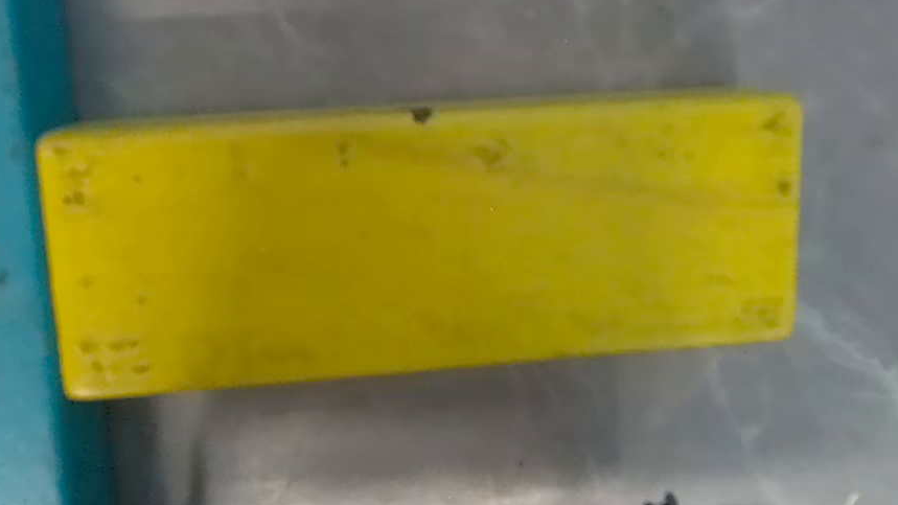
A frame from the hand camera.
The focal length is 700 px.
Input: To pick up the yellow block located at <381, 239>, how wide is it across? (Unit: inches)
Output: 1.2 in
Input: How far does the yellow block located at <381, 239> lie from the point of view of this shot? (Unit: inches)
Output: 3.3 in
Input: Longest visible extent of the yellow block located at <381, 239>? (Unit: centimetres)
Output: 9.0 cm
